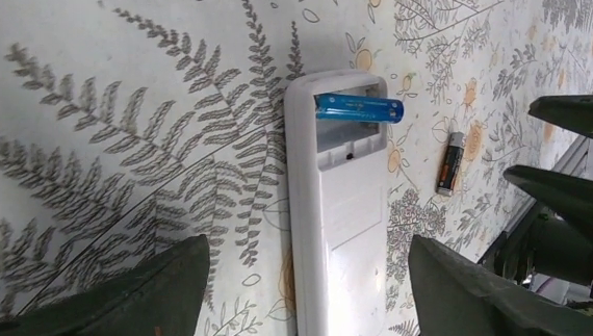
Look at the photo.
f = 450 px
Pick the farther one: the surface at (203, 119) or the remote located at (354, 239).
remote located at (354, 239)

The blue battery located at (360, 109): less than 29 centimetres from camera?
yes

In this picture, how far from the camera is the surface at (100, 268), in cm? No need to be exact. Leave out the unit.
13

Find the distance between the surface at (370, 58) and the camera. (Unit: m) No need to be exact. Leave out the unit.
0.21

